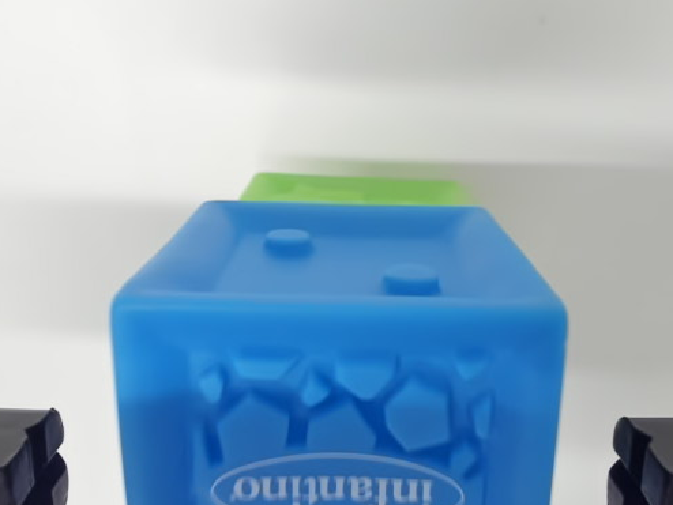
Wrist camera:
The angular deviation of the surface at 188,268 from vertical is 1 deg.
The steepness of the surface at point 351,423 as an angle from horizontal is 2 deg.
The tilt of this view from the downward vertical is 17 deg.
